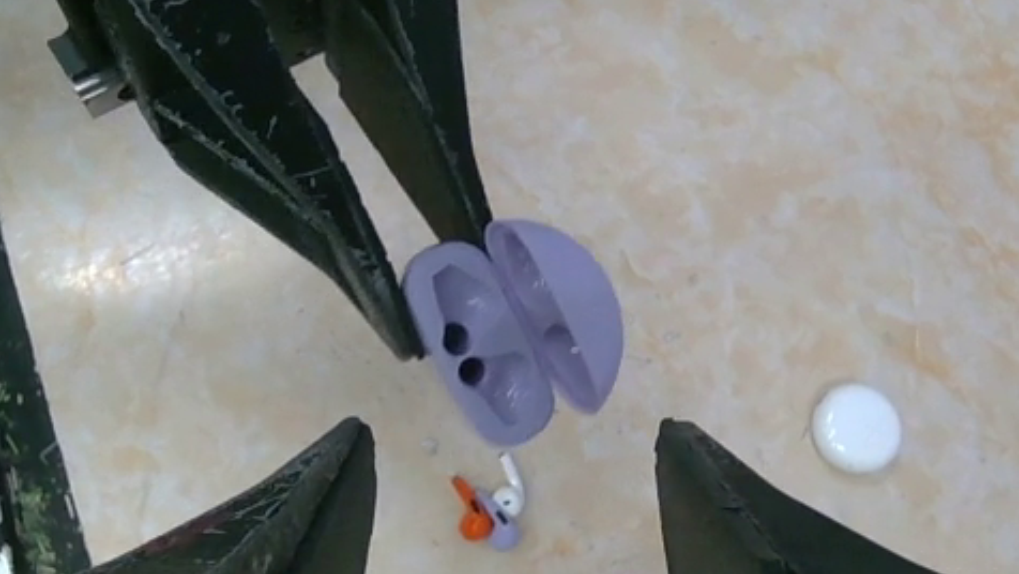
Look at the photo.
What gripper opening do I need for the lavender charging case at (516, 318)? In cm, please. 4.2 centimetres
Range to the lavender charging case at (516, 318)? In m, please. 0.188 metres
